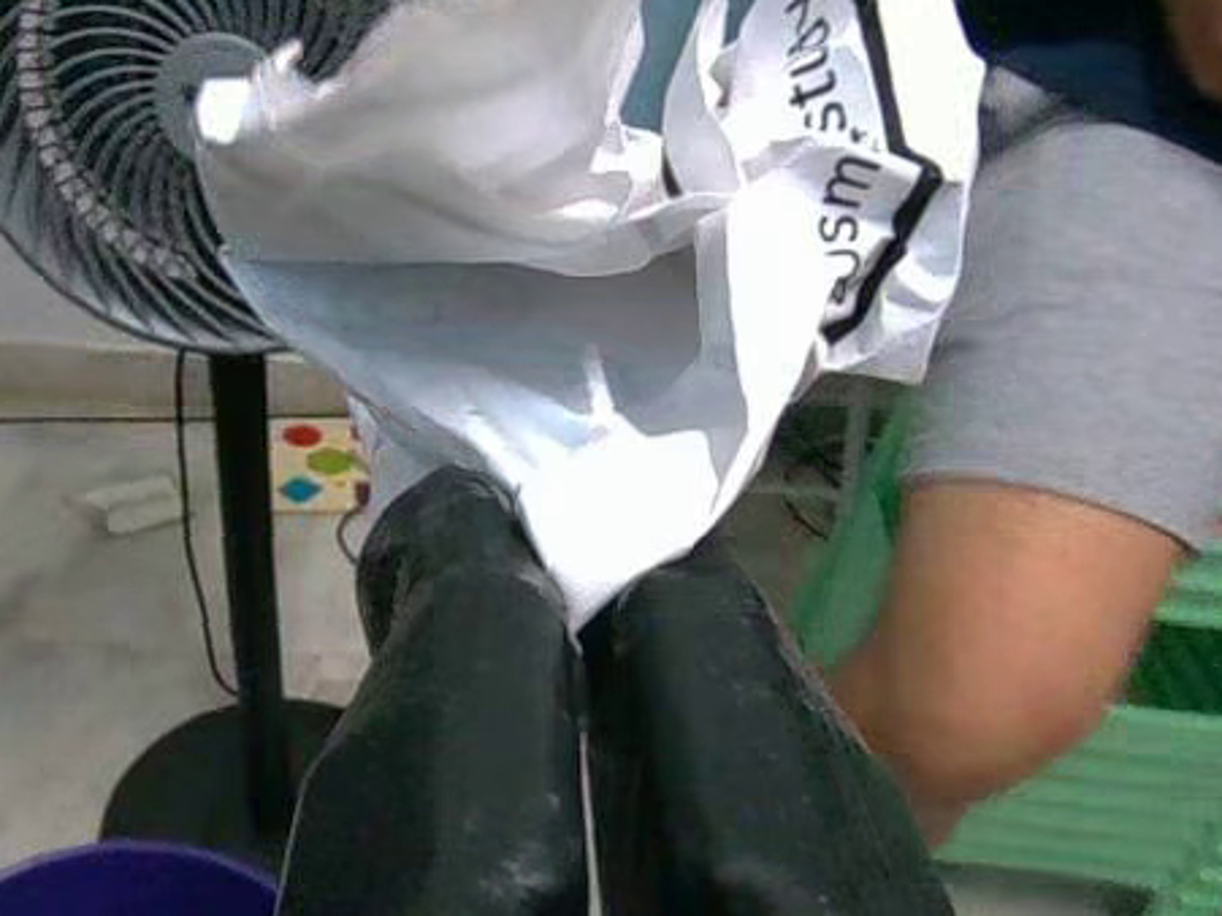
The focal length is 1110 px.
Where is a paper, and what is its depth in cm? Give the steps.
Pixel: (551, 318)
Edge pixels: (346, 384), (954, 16)
Size in the image = sqrt((954 - 346)^2 + (384 - 16)^2) = 711 px
Physical size: about 6.9 cm
Distance from the camera = focal length * physical size / size in the image = 1110 * 6.9 / 711 = 10.8 cm
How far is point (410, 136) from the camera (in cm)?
8.3
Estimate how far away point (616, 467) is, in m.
0.086
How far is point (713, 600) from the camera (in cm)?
7.3
